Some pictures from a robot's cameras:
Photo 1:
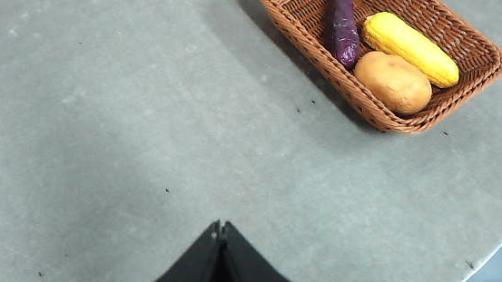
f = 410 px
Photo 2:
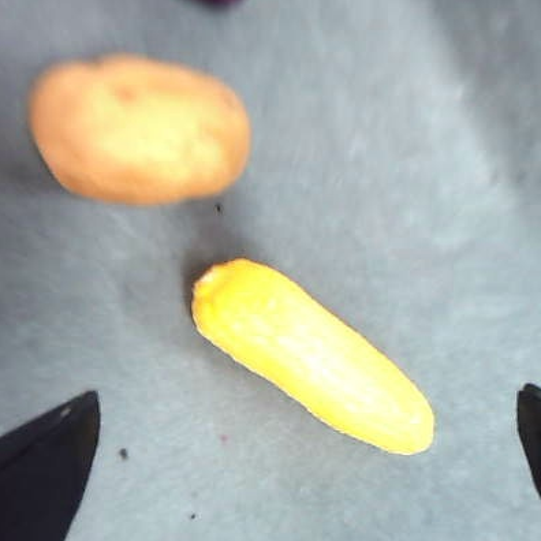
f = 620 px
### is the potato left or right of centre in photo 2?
left

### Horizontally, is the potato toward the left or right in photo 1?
right

